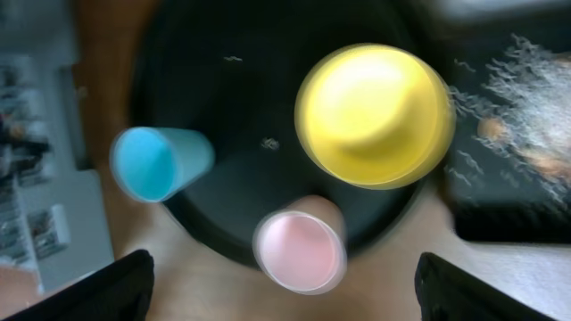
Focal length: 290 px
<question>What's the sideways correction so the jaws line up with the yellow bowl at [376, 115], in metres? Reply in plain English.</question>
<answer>About 0.092 m right, I think.</answer>
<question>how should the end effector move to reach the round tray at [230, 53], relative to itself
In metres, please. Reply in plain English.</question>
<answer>About 0.062 m left, 0.045 m up and 0.279 m forward.</answer>
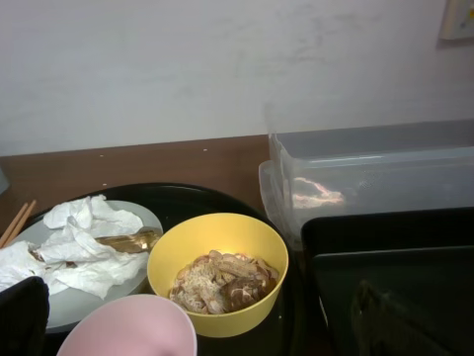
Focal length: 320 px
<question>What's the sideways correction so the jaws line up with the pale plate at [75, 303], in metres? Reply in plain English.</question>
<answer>About 0.120 m left, I think.</answer>
